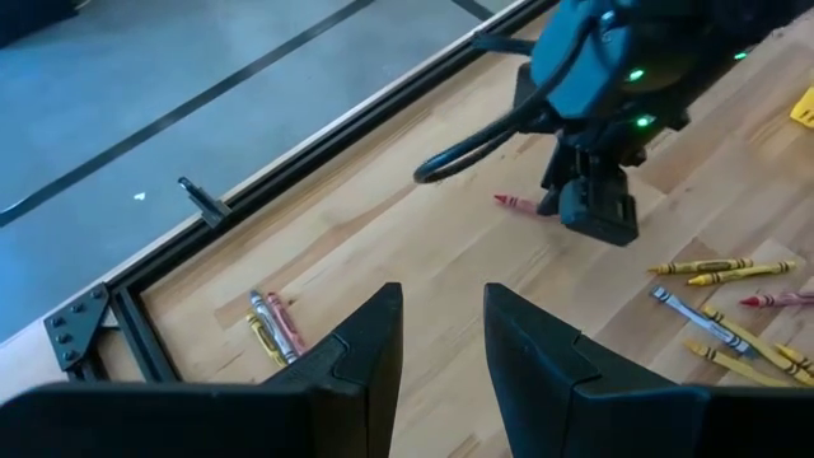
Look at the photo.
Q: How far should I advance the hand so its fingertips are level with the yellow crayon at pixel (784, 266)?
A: 23.5 centimetres
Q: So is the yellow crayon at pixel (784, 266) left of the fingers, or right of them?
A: right
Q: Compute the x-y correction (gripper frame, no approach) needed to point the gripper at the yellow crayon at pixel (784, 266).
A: right by 32.2 centimetres / down by 9.7 centimetres
